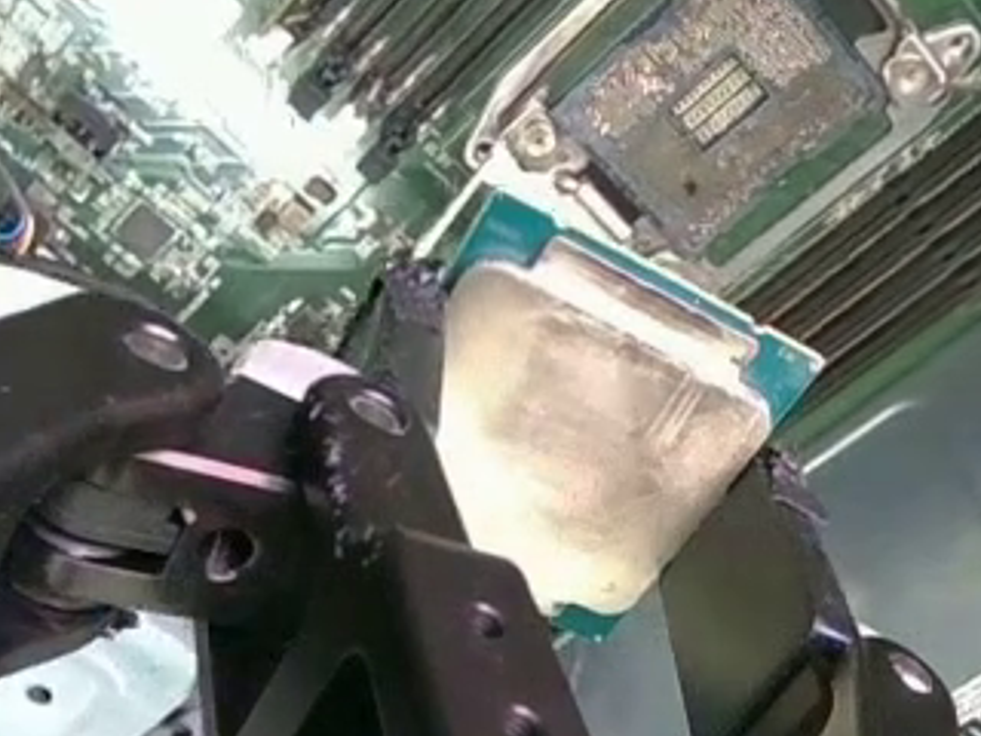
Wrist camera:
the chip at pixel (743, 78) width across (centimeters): 6
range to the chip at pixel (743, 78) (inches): 11
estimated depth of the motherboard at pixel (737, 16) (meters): 0.26
